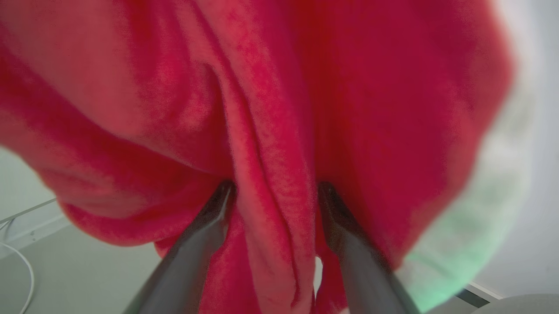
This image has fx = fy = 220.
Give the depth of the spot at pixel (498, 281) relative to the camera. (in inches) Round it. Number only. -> 20
